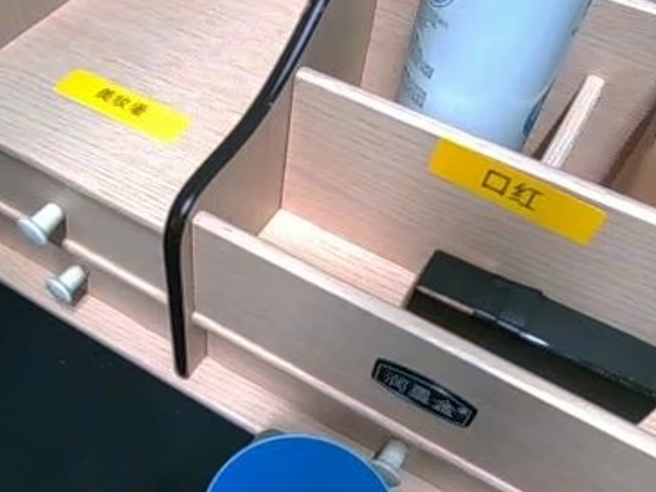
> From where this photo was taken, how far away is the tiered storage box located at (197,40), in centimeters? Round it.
27 centimeters from the camera.
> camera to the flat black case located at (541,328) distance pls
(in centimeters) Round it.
That's 22 centimeters.
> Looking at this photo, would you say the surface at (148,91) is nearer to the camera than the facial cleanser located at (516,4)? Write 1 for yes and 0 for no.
0
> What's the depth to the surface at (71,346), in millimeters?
266 millimeters, roughly.
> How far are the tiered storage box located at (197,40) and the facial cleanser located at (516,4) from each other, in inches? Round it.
Around 5 inches.
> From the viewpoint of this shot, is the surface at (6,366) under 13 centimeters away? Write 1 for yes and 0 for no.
0
